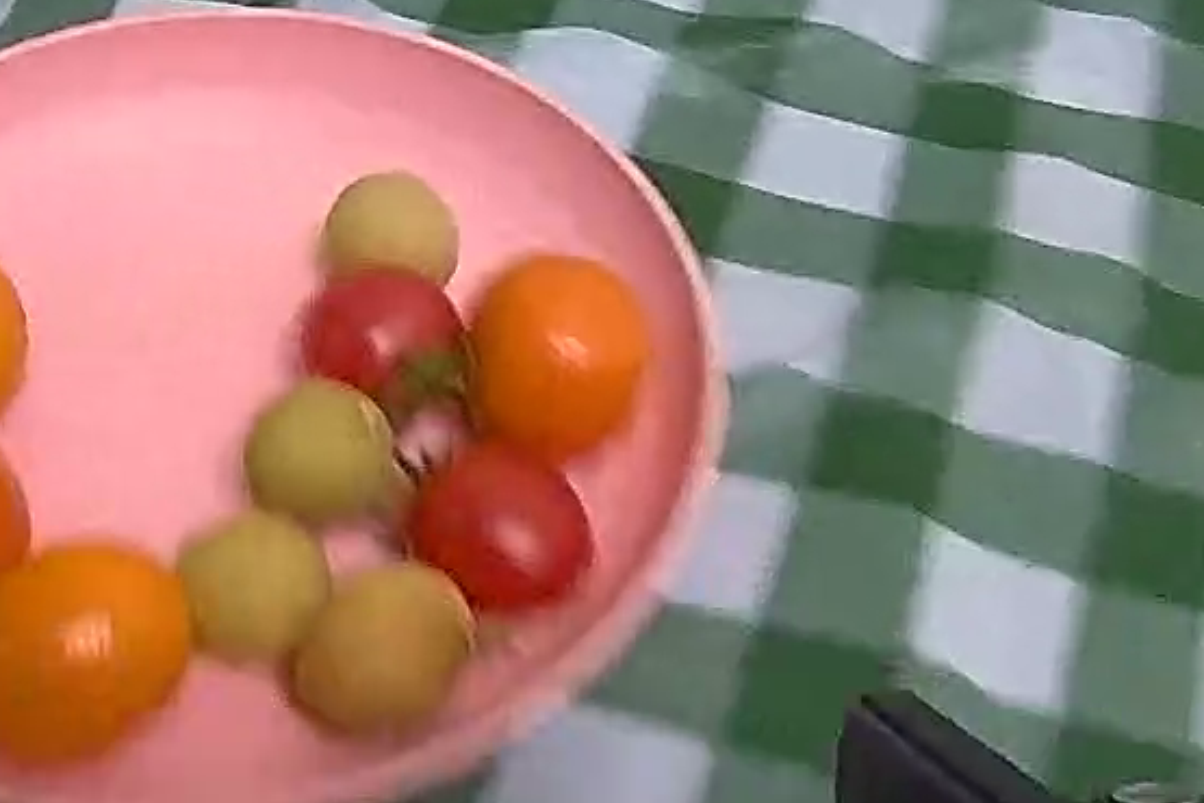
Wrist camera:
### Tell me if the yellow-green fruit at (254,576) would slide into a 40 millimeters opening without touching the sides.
Yes.

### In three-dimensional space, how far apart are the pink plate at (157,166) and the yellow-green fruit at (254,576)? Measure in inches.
4.7 inches.

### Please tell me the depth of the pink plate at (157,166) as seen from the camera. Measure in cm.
35.9 centimeters.

